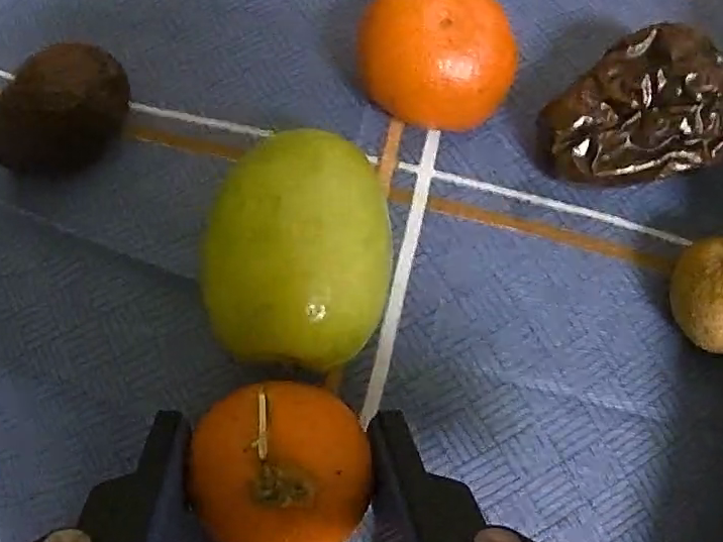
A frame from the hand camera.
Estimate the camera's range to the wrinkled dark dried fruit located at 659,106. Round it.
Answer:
about 12 cm
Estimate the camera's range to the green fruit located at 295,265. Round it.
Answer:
about 11 cm
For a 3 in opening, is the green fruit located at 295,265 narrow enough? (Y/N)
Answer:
Y
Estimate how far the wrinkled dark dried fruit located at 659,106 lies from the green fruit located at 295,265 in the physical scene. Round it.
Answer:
about 9 cm
